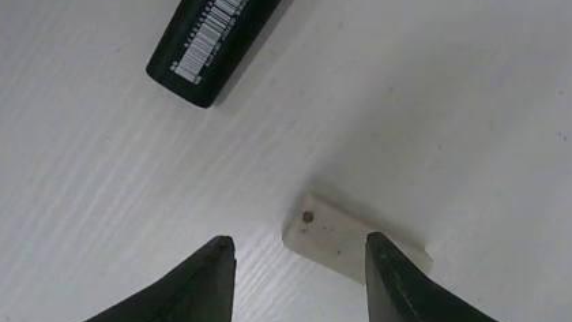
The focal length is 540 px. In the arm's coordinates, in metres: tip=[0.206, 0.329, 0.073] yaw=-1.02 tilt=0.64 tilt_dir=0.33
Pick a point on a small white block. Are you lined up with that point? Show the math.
Small white block: pixel (326, 235)
Going straight down, the gripper lands at: (283, 197)
Offset right in the image ~ 0.014 m
Offset up in the image ~ -0.012 m
Image right, in the arm's axes = (cos(yaw), sin(yaw)) = (cos(-1.02), sin(-1.02)) = (0.523, -0.852)
Image up, in the arm's axes = (-sin(yaw), cos(yaw)) = (0.852, 0.523)
Move = offset right * image right + offset up * image up = 0.014 * (0.523, -0.852) + (-0.012) * (0.852, 0.523) = (-0.003, -0.018) m
New position = tip + move = (0.206, 0.329) + (-0.003, -0.018) = (0.203, 0.311) m
Distance to move = sqrt((-0.003)**2 + (-0.018)**2) = 0.018 m
Lined up (within 0.02 m)? 0.018 < 0.02, so yes
